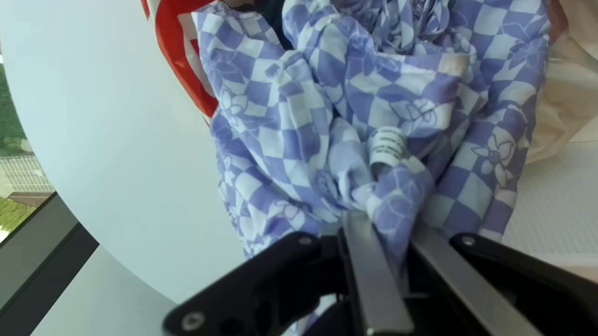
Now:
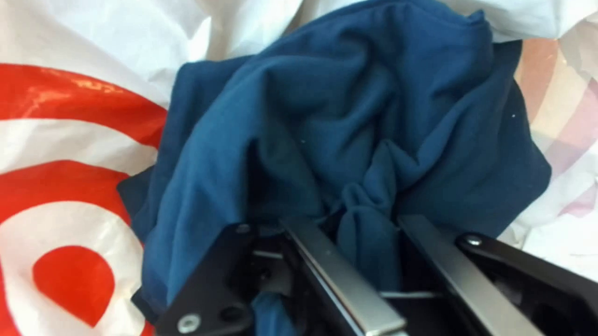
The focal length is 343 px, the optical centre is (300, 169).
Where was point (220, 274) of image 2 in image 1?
on the gripper
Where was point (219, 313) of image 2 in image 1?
on the gripper
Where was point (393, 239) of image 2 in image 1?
on the gripper
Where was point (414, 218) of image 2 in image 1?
on the gripper
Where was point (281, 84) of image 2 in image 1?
out of view
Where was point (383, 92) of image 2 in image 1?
out of view
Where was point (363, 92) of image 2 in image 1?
out of view
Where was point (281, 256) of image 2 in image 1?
on the gripper
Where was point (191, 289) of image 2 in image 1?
on the gripper
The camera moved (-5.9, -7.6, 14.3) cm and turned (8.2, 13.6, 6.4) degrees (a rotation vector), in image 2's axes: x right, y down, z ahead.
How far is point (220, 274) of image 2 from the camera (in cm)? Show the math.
Match in image 1: it moves with the camera, so can't triangulate
Estimated depth: about 9.6 cm
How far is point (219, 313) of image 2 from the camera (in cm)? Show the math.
Match in image 1: it moves with the camera, so can't triangulate
Estimated depth: about 8.5 cm
